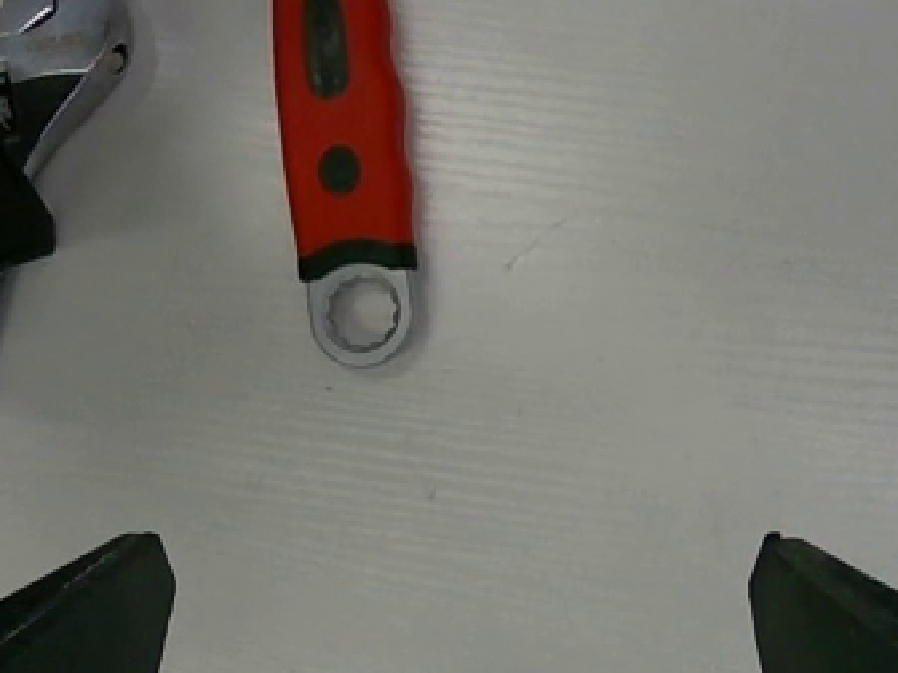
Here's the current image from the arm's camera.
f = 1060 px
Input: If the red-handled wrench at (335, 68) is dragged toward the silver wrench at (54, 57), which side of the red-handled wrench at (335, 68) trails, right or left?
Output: Right
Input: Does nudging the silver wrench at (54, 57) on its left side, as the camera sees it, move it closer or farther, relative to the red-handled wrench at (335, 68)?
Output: Closer
